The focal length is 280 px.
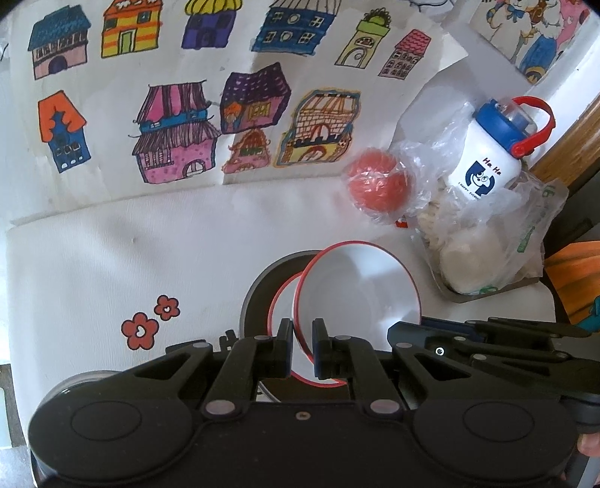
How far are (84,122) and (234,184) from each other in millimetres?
167

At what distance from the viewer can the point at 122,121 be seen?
16.5 cm

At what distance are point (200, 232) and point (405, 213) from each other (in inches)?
8.75

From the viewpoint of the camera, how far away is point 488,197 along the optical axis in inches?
10.57

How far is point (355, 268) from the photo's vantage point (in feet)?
0.592

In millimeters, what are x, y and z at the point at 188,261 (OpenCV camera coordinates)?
(-99, 2, 231)

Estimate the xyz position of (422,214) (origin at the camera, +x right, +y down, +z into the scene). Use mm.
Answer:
(143, -52, 309)

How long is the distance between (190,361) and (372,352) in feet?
0.207

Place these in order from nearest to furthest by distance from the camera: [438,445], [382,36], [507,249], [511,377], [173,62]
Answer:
[438,445], [511,377], [173,62], [382,36], [507,249]

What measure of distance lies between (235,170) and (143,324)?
170 millimetres

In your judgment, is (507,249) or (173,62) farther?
(507,249)

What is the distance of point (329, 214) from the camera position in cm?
30.2

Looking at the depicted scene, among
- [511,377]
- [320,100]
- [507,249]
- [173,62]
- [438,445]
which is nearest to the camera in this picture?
[438,445]

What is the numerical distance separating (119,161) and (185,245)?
10.0 centimetres

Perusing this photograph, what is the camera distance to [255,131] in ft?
0.763

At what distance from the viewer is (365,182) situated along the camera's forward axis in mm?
277

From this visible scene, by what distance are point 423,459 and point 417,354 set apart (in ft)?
0.171

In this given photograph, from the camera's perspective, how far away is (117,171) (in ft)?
0.670

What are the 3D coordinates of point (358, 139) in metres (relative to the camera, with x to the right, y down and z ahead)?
(0.062, -0.134, 0.288)

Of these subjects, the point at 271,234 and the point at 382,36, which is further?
the point at 271,234

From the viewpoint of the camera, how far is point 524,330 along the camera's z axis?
0.440 feet

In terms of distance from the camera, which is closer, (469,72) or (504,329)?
(504,329)

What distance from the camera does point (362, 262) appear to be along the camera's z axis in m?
0.180
